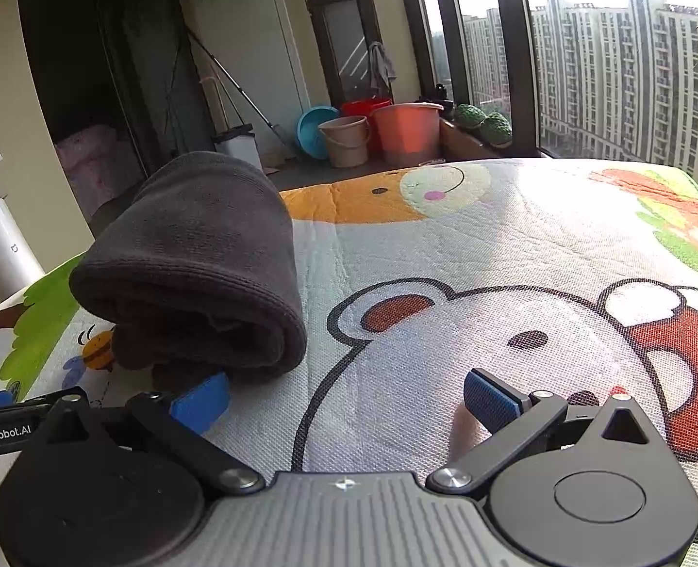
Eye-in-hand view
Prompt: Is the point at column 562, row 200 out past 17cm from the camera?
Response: Yes.

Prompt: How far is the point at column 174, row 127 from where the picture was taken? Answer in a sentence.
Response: It's roughly 208.8cm from the lens.

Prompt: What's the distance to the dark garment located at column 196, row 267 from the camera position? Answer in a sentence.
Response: It's roughly 13.8cm from the lens.

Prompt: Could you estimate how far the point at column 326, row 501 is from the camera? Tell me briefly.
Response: Depth: 5.1cm.

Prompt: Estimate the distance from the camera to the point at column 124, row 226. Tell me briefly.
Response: Roughly 15.3cm.

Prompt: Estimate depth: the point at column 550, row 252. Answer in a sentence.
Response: The point at column 550, row 252 sits about 21.5cm away.

